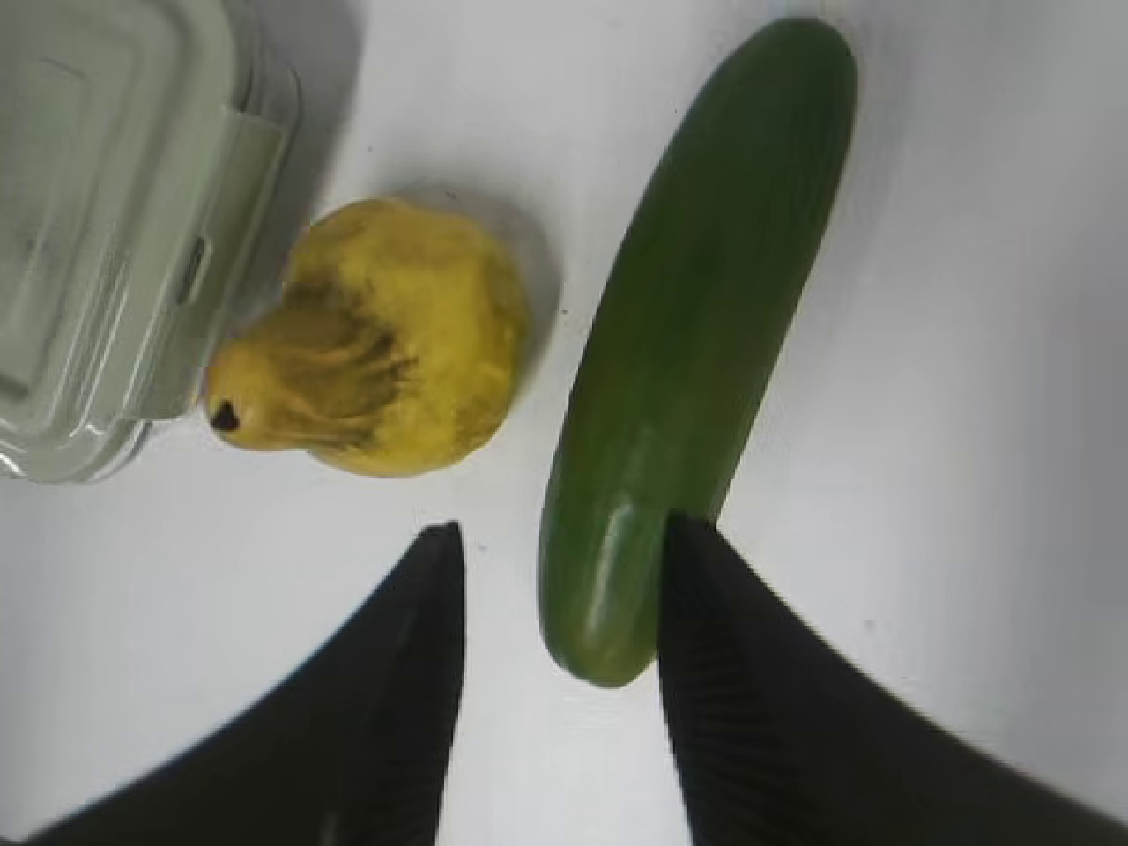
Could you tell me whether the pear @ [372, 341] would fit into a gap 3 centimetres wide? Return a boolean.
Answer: false
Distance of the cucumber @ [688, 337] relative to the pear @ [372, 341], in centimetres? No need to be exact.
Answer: approx. 7 centimetres
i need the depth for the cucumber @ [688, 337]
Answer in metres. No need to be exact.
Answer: approx. 0.21 metres
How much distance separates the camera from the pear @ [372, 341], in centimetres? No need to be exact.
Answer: approx. 20 centimetres
